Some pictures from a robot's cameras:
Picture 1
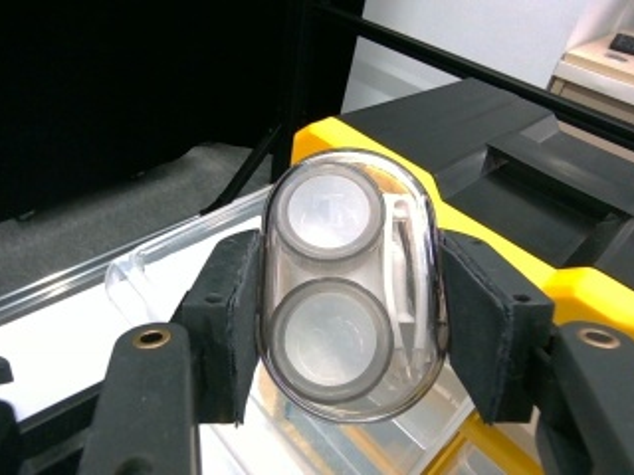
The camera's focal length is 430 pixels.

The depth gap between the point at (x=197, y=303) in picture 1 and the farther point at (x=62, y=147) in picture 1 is 119.3 centimetres.
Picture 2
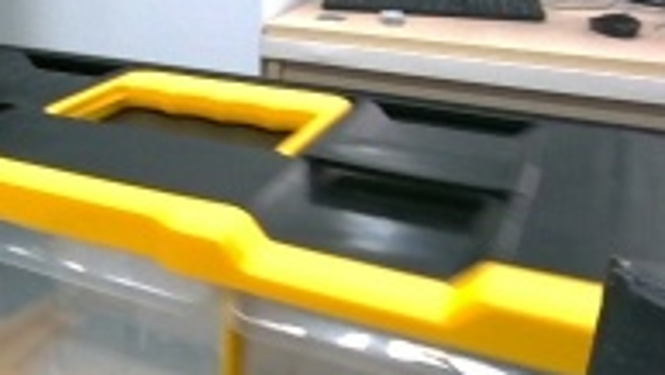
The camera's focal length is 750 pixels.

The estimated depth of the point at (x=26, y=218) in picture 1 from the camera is 145.1 centimetres.
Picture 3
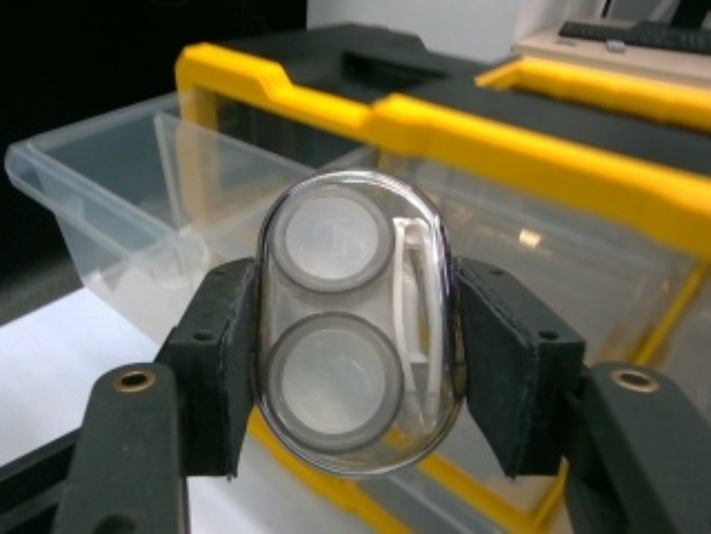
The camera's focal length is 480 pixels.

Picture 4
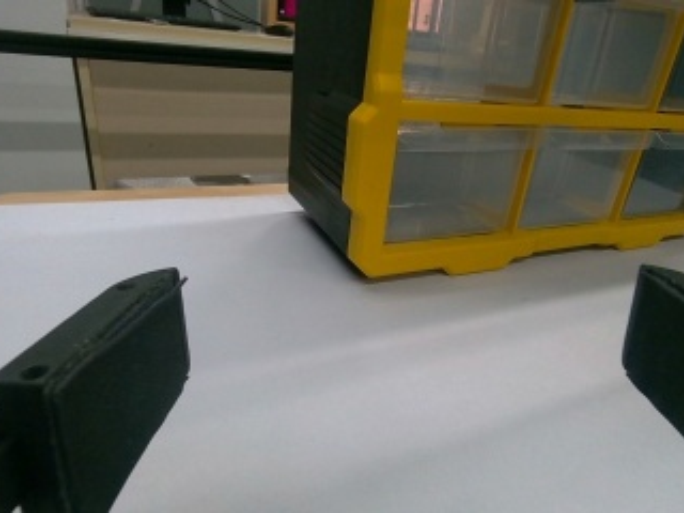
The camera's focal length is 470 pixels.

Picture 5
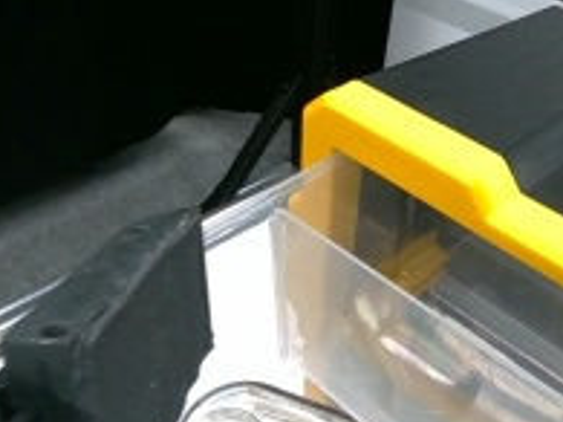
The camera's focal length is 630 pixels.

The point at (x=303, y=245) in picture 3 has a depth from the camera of 10.7 centimetres.
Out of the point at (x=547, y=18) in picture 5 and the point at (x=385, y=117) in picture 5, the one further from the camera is the point at (x=547, y=18) in picture 5.
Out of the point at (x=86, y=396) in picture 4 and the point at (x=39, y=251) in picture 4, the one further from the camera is the point at (x=39, y=251) in picture 4.
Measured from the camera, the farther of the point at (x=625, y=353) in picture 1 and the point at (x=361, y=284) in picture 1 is the point at (x=361, y=284) in picture 1.
